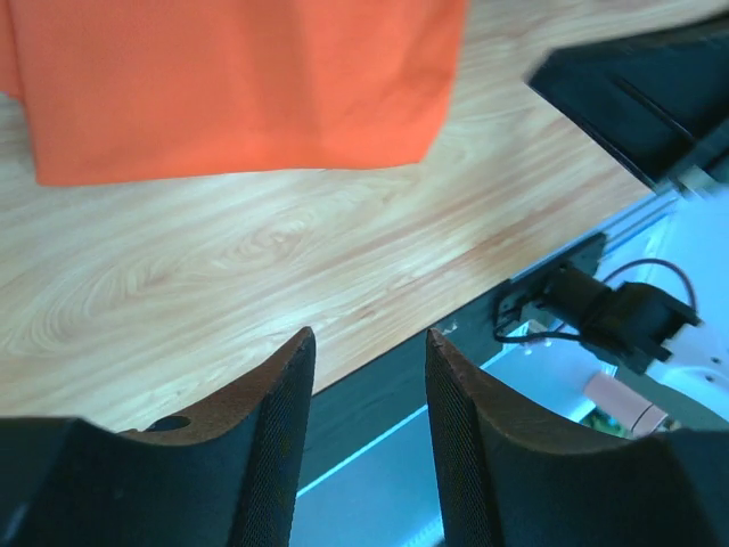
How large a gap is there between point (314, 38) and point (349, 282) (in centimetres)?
18.3

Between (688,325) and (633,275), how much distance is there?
1.057 ft

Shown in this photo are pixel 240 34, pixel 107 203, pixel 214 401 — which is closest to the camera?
pixel 214 401

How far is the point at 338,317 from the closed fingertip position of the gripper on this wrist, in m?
0.217

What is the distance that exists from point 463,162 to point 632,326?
247mm

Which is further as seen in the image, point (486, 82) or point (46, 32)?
point (486, 82)

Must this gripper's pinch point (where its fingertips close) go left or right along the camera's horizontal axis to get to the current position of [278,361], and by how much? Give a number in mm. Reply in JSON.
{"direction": "left", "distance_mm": 22}

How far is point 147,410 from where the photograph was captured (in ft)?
0.979

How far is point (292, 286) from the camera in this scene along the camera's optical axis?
1.047 ft

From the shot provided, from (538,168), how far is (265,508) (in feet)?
1.354

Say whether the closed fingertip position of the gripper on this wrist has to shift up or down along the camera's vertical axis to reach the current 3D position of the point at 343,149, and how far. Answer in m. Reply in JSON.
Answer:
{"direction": "up", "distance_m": 0.094}

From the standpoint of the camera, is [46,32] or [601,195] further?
[601,195]

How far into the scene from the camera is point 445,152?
1.122 ft

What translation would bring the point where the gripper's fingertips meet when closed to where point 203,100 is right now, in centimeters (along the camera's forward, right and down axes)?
(5.4, -7.7, -10.1)

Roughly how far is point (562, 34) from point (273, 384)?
379 millimetres

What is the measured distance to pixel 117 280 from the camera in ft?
0.800

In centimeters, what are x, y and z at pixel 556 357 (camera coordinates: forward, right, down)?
(69.3, 28.8, 12.6)

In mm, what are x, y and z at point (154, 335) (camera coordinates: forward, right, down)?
(273, -135, 36)

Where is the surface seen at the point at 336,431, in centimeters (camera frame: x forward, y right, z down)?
(43.8, -3.5, 15.3)

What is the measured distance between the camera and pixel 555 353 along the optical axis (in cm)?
68.1

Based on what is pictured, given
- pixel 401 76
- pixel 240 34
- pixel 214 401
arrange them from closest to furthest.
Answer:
pixel 214 401 → pixel 240 34 → pixel 401 76

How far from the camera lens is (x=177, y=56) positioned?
0.190 metres

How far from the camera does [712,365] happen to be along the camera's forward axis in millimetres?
403

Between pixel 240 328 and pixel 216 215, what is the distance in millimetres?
89

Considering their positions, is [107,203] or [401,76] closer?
[107,203]

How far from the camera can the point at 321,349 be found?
0.371 metres

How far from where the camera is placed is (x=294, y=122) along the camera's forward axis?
22.9cm
